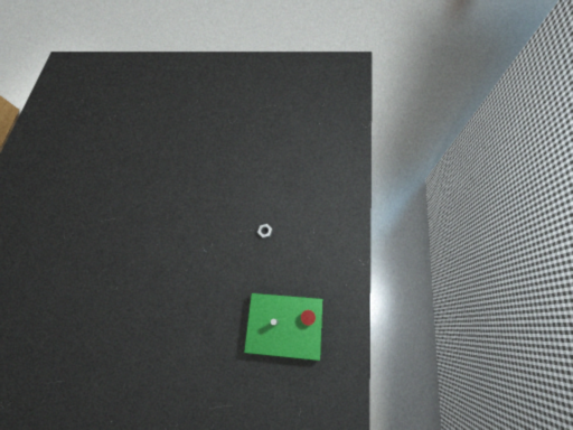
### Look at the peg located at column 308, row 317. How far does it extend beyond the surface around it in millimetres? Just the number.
20

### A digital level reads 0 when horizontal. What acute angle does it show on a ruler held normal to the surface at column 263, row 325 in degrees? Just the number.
90

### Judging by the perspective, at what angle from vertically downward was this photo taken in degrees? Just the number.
21

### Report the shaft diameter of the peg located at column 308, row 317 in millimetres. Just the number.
25

